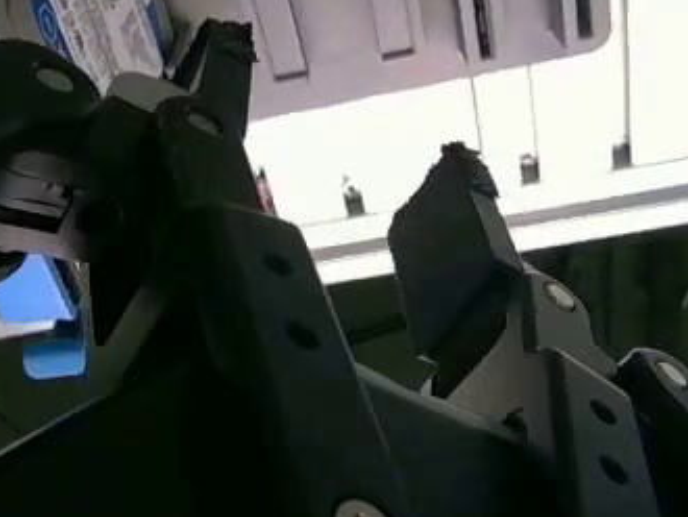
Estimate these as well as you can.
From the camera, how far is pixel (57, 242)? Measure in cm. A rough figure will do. around 10 cm
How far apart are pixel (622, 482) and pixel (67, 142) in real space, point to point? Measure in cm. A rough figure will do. around 7 cm
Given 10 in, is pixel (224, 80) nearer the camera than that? yes
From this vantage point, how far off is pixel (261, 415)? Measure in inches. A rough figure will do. around 3 in
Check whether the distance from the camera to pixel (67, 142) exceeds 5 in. no
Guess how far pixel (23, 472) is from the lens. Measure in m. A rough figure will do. around 0.07 m
